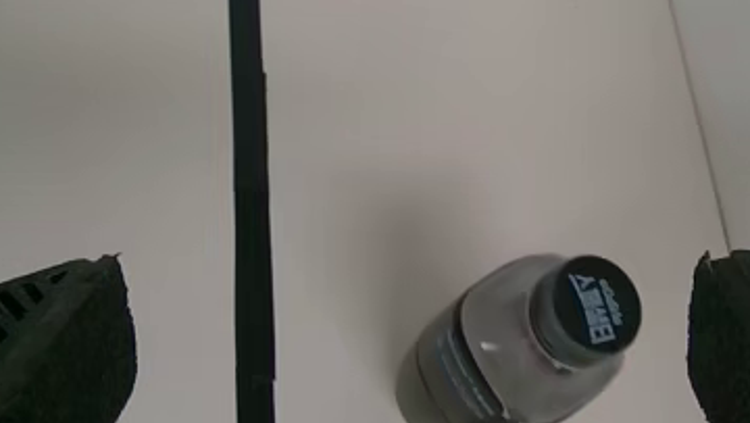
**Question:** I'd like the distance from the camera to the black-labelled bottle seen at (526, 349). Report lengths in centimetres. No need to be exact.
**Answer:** approximately 31 centimetres

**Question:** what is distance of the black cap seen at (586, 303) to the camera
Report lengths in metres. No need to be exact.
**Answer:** approximately 0.30 metres

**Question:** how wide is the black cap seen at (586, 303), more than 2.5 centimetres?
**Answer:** yes

